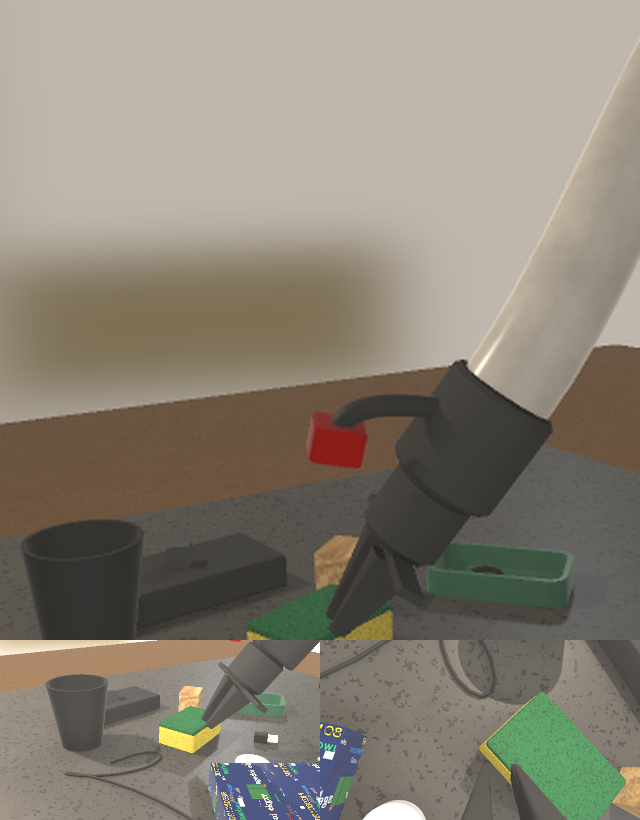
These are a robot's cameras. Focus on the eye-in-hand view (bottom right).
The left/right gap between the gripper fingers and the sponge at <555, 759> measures 4.1 cm to the right.
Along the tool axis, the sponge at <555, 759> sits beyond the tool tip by 1.8 cm.
